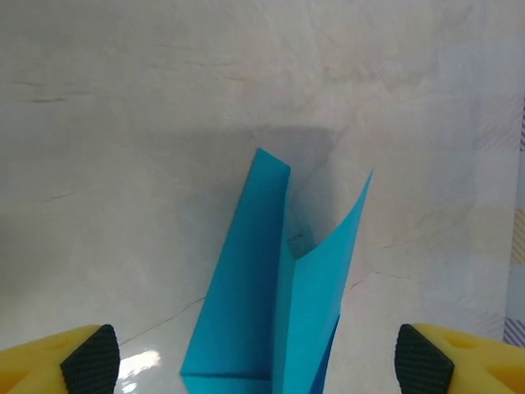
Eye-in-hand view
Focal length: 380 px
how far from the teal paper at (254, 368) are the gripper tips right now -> Roughly 9.2 centimeters
